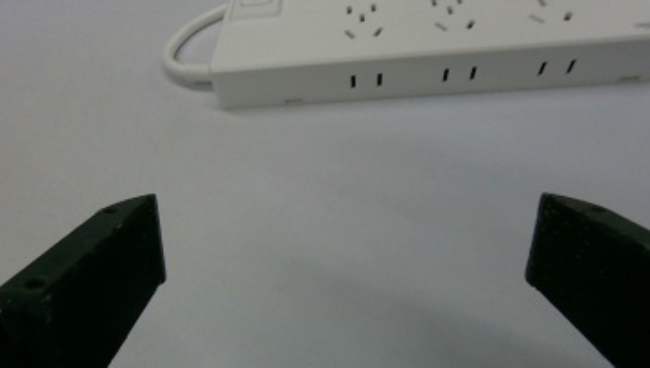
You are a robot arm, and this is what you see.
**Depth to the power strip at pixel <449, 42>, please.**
18.1 centimetres

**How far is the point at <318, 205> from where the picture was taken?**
16.0 centimetres

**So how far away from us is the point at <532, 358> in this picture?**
12.0 centimetres

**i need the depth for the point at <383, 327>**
12.8 centimetres

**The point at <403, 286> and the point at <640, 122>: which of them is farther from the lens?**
the point at <640, 122>

